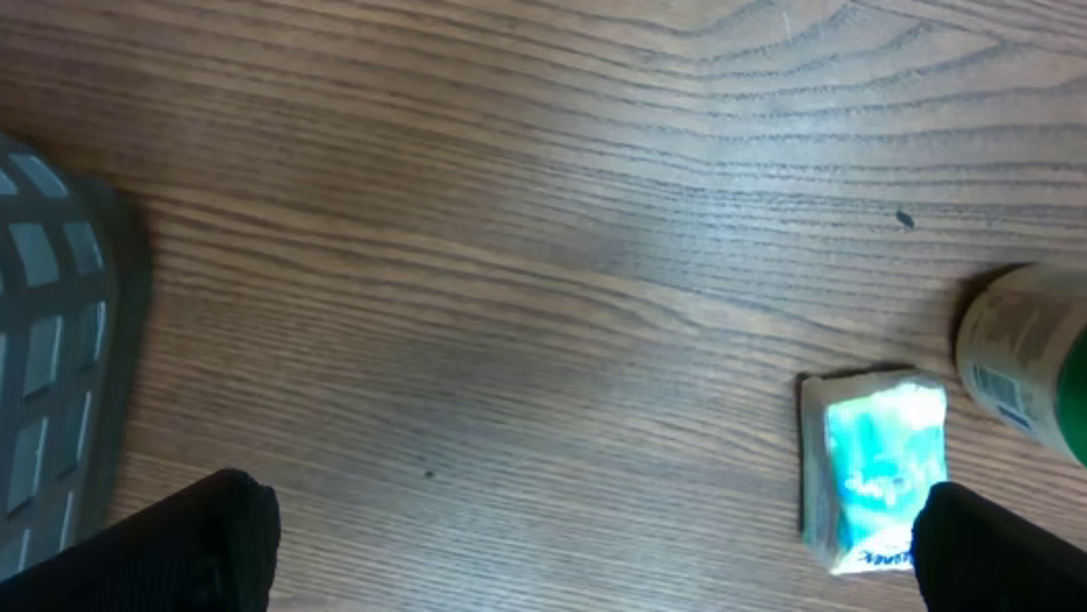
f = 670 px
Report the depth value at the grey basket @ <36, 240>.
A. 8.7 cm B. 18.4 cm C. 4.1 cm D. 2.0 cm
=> B
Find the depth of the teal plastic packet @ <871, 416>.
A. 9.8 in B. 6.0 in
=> A
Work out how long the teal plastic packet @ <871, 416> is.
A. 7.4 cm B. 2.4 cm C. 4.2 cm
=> A
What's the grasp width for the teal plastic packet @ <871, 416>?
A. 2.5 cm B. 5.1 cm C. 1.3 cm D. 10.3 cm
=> B
